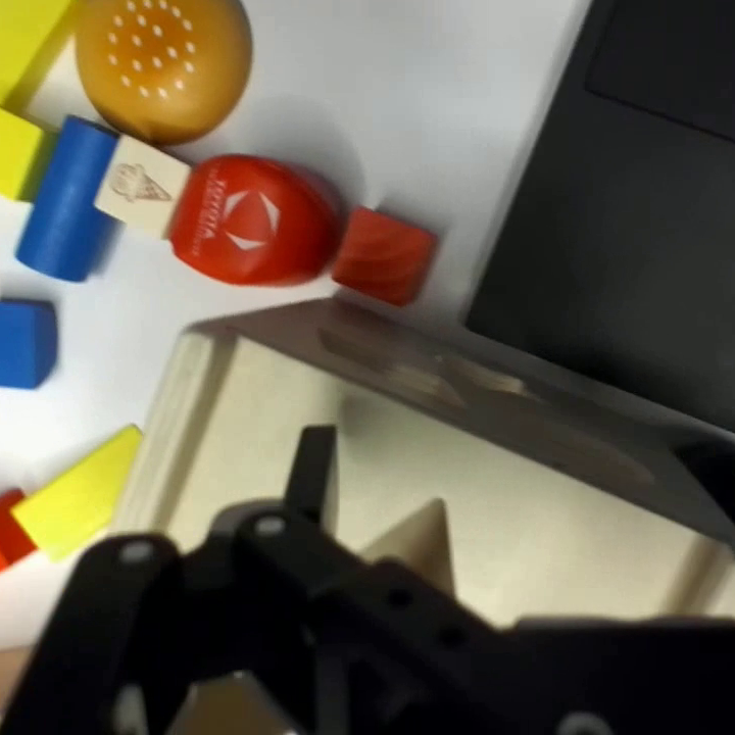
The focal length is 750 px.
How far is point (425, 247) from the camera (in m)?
0.270
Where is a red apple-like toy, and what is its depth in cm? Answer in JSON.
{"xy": [256, 221], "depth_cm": 25.6}
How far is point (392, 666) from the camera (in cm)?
8.3
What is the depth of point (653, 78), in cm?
26.1
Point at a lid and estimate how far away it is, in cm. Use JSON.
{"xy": [553, 540], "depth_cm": 16.4}
